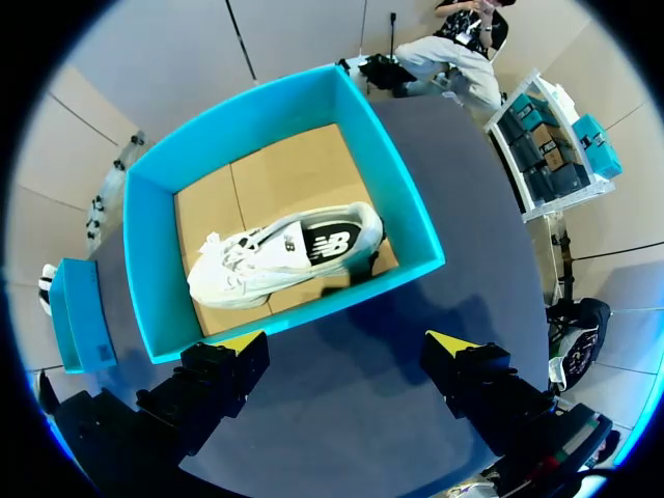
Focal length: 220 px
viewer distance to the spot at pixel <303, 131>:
34.7cm
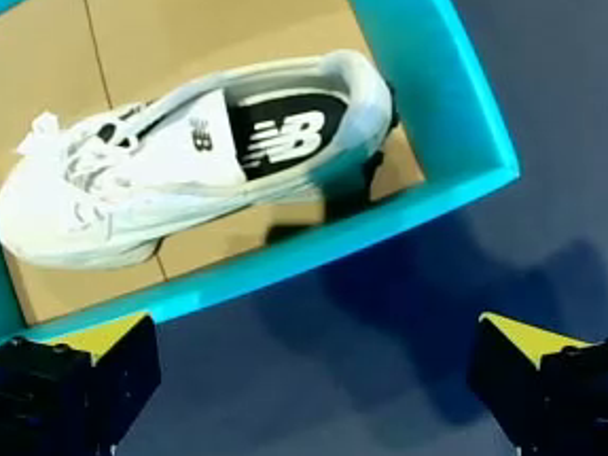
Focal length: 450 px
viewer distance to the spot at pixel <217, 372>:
33.8cm
